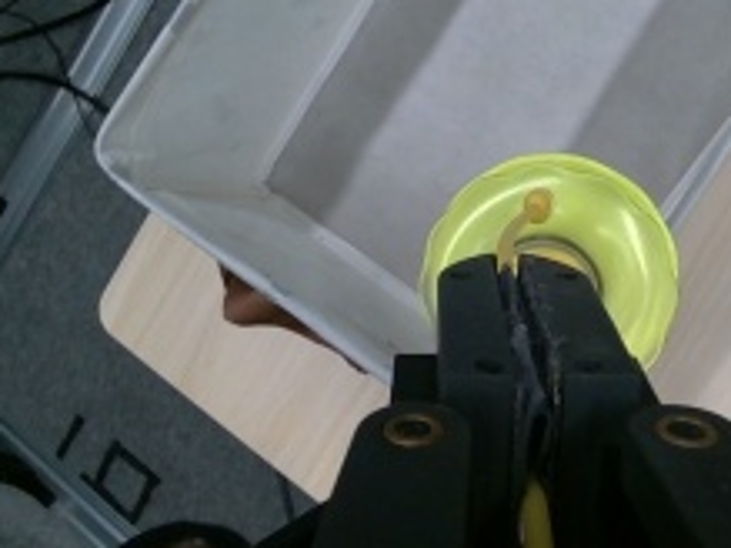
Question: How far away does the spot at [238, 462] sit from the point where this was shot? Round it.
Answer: The camera is 133 cm from the spot at [238, 462].

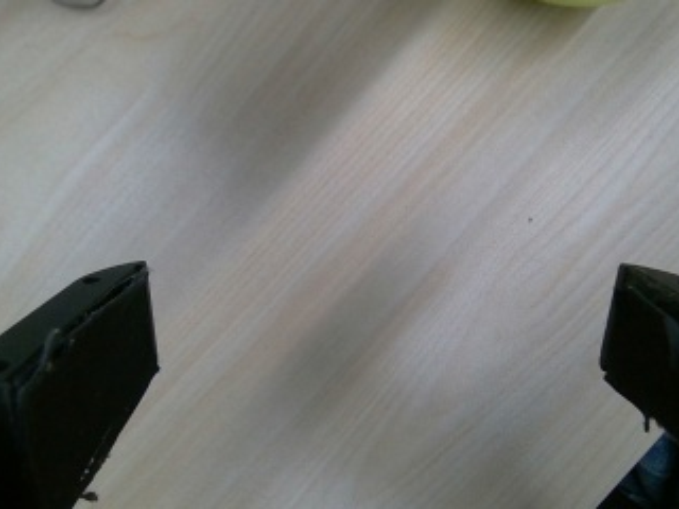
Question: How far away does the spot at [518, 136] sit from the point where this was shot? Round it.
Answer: The camera is 17 cm from the spot at [518, 136].

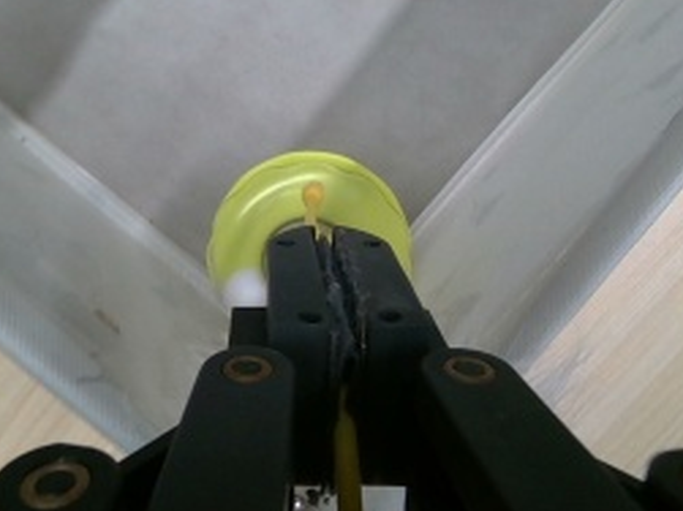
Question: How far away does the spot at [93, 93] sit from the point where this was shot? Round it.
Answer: The camera is 31 cm from the spot at [93, 93].

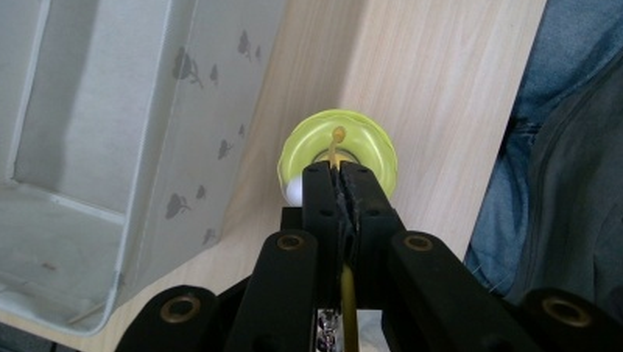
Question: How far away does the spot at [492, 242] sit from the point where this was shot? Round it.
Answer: The camera is 39 cm from the spot at [492, 242].

